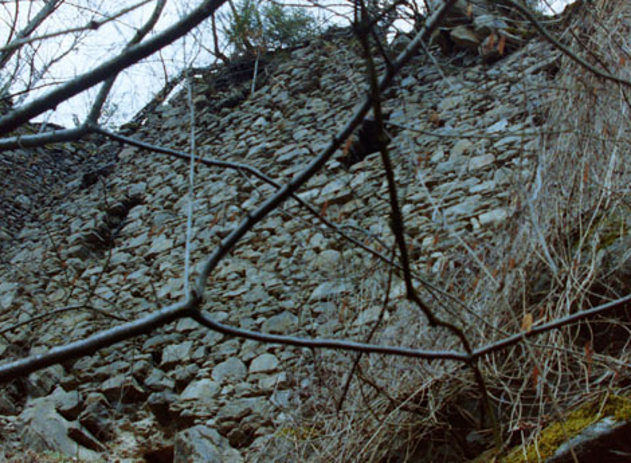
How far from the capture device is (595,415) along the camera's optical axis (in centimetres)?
209

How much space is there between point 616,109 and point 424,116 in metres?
1.94

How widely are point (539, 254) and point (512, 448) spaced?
2.63ft

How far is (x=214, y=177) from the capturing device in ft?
19.9

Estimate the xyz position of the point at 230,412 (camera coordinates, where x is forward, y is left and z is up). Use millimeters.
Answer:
(3836, 452, -958)

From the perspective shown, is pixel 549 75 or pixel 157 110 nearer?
pixel 549 75

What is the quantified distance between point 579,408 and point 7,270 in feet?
19.3

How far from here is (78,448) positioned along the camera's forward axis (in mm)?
3975

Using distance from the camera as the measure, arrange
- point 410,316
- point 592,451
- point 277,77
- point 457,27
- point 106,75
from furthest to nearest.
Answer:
point 277,77
point 457,27
point 410,316
point 592,451
point 106,75

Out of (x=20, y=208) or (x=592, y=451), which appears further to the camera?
(x=20, y=208)

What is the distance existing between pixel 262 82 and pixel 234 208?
186 centimetres

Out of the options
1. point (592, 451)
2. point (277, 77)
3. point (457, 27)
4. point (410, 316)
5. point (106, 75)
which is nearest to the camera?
point (106, 75)

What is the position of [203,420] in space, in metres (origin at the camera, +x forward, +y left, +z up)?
(3.88, 0.60, -1.01)

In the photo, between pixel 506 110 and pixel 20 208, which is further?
pixel 20 208

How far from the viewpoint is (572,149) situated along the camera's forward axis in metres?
3.02

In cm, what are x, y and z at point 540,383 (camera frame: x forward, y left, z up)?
(228, -71, -48)

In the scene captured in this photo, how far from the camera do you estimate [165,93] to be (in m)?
3.31

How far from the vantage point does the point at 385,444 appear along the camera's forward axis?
2.57 meters

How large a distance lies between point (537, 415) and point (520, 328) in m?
0.36

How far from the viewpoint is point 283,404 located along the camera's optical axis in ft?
12.1

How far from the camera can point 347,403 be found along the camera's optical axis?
281cm

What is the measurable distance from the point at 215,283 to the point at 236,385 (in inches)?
40.8

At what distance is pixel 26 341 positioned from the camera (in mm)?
5407
